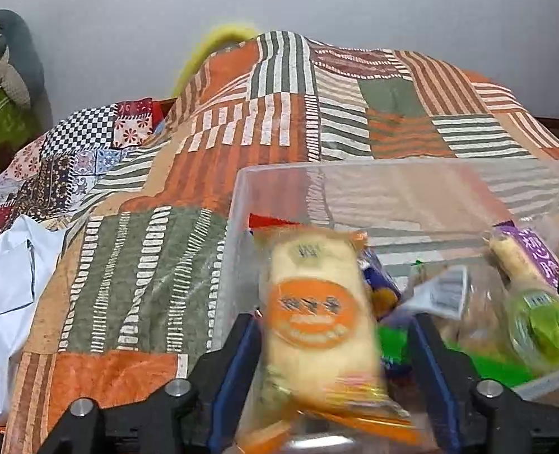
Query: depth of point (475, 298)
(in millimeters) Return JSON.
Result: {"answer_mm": 129}
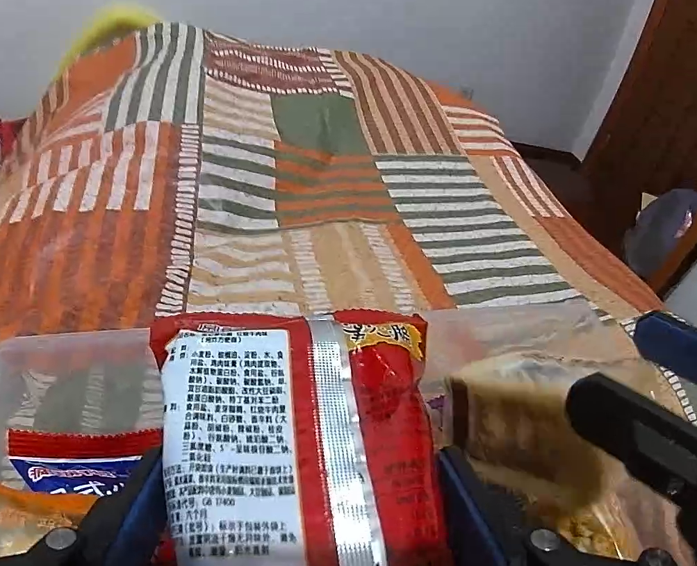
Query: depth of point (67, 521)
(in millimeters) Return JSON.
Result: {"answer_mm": 80}
